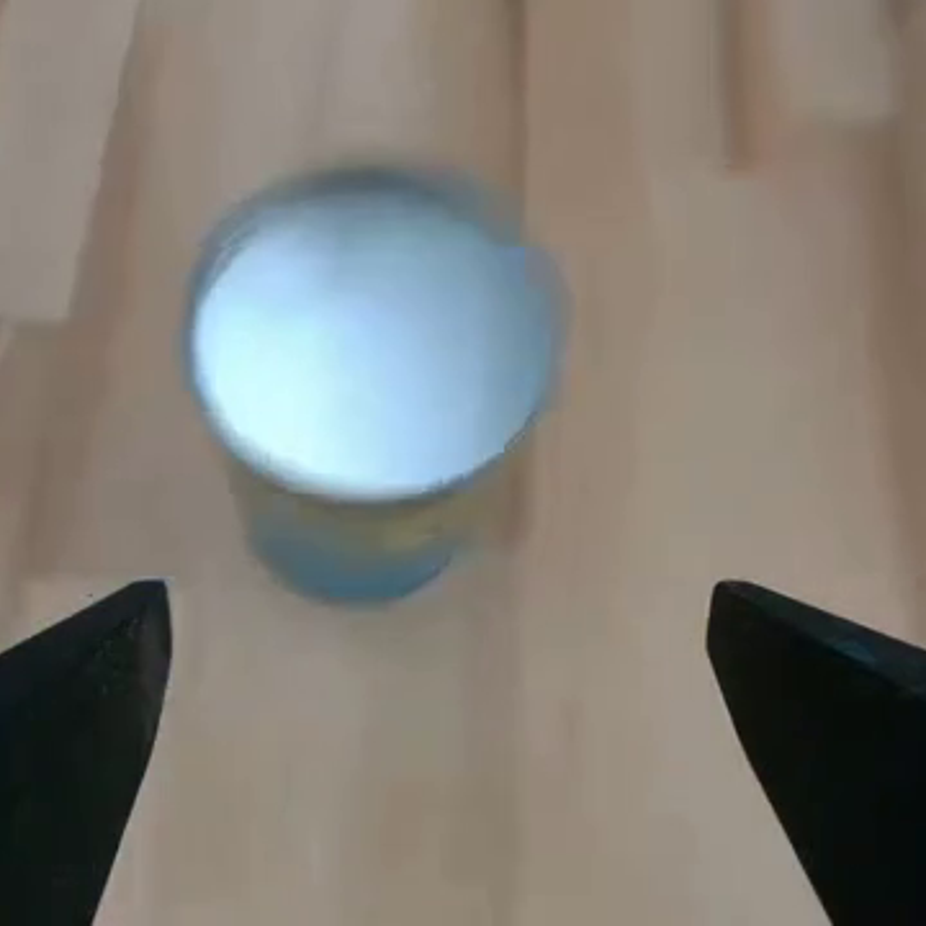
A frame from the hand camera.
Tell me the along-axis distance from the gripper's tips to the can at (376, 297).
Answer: 5.6 centimetres.
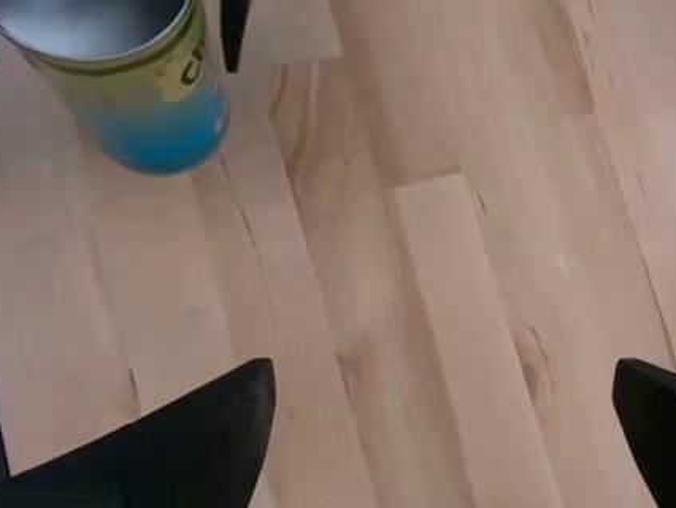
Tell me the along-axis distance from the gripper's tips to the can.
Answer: 8.0 centimetres.
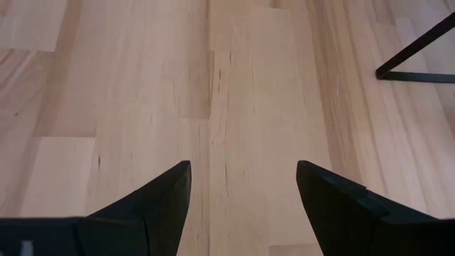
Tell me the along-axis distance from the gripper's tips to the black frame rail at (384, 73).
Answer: 15.1 centimetres.
